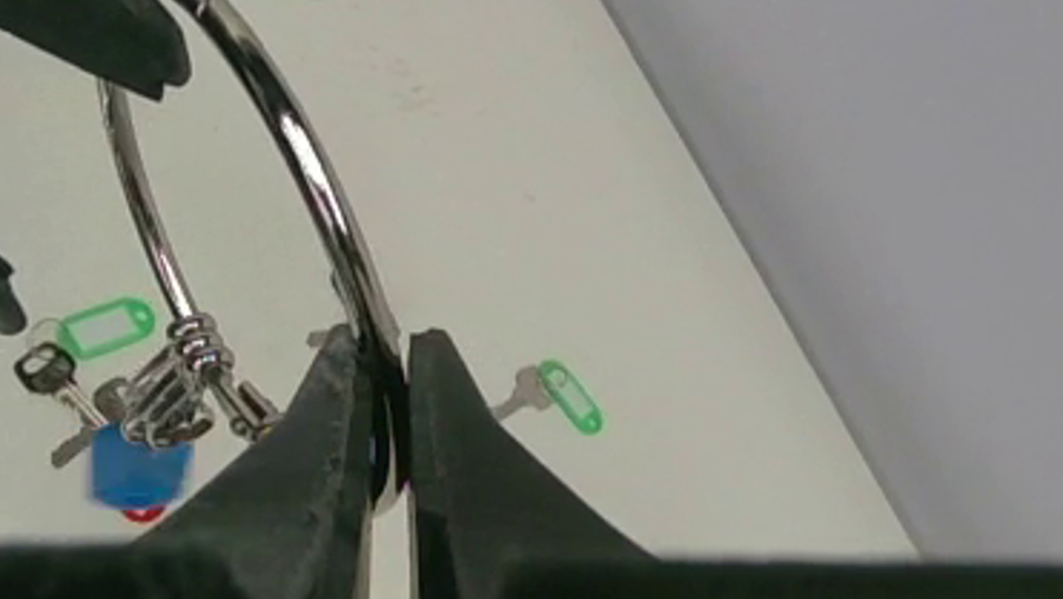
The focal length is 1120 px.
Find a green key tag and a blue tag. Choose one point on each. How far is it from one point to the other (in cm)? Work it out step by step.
Green key tag: at (563, 385), depth ≈ 63.2 cm
Blue tag: at (130, 477), depth ≈ 47.5 cm
Difference in the image plane ≈ 20.7 cm
Depth difference = 63.2 - 47.5 = 15.7 cm
Total distance = sqrt(difference in the image plane^2 + depth difference^2) = sqrt(20.7^2 + 15.7^2) = 26.0 cm
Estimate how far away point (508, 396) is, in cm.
60.7
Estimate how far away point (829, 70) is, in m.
0.762
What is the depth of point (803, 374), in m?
0.749
